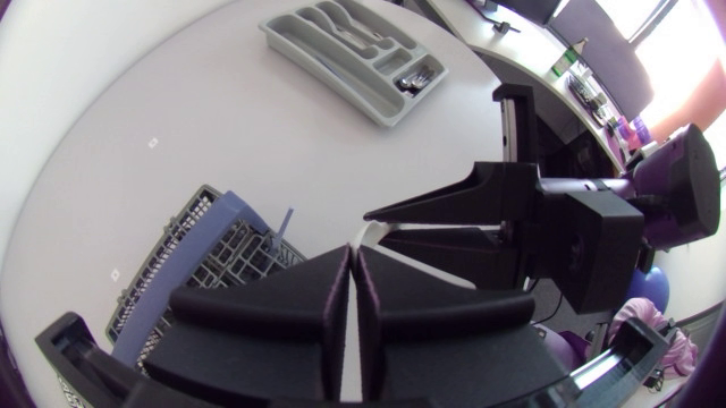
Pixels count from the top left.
(1) Where along the depth axis is the surface at (545, 262), counting from the camera? Report lengths in cm.
Solution: 10.3 cm
(2) Camera distance of the surface at (266, 10)? Report lengths in cm.
Solution: 55.2 cm
(3) Distance, the surface at (483, 26) to the surface at (293, 16)? Report lengths in cm.
Solution: 84.6 cm
(4) How far into the scene is the surface at (423, 358), counting from the camera? Report lengths in cm.
Solution: 3.5 cm
(5) Give me the range from the camera to the surface at (293, 16). Report lengths in cm.
Solution: 47.1 cm
(6) What is the distance between the camera and the surface at (546, 137)? Report lengths in cm.
Solution: 173.5 cm
